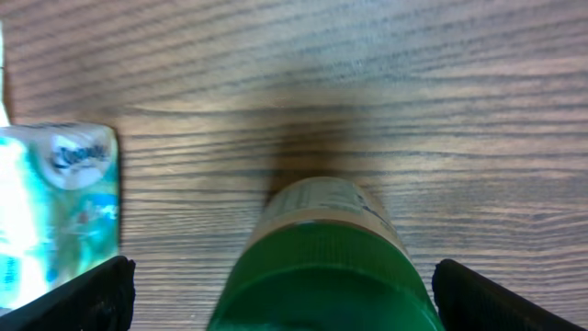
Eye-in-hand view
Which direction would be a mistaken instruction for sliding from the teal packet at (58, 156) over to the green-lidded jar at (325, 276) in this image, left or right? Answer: Left.
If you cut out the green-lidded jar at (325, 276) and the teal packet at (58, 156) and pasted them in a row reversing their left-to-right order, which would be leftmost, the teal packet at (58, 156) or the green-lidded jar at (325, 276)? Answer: The green-lidded jar.
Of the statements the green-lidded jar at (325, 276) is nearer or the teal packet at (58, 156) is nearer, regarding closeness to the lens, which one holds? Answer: The green-lidded jar is nearer.
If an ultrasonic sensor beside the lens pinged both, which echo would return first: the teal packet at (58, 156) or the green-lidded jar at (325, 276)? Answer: The green-lidded jar.
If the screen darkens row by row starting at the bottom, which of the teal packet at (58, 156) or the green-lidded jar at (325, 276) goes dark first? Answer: The green-lidded jar.
